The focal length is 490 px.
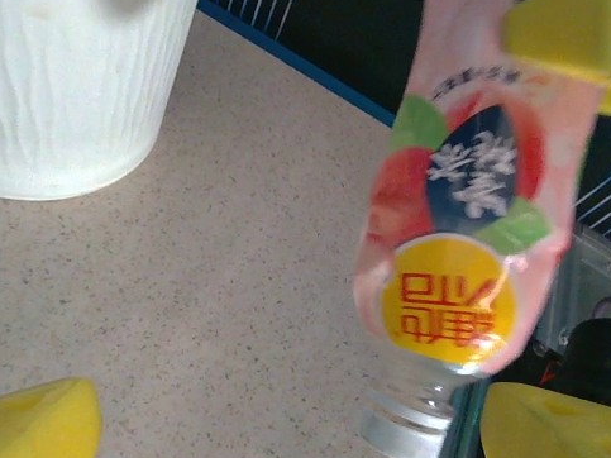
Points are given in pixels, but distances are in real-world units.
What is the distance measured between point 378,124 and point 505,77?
439 mm

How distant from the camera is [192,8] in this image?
13.58 inches

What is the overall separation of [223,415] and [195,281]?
0.11 m

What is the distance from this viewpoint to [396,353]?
164mm

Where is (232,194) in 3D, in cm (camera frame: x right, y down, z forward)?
(-7.0, -3.3, 46.5)

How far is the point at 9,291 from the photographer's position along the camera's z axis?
34.4 centimetres

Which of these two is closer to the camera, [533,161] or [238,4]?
[533,161]

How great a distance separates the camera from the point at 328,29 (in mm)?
600

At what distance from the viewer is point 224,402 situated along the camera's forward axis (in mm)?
358

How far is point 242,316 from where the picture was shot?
1.313 ft

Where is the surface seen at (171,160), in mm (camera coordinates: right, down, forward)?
(-127, -65, 461)

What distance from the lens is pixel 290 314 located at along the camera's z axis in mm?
418

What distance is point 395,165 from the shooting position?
0.18 m

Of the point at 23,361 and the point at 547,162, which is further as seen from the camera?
the point at 23,361

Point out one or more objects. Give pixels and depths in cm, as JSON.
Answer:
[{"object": "bottle", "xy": [466, 203], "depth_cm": 15.8}]

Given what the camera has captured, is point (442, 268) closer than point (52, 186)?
Yes

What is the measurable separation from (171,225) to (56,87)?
15.7cm

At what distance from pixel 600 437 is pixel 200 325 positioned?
13.38 inches
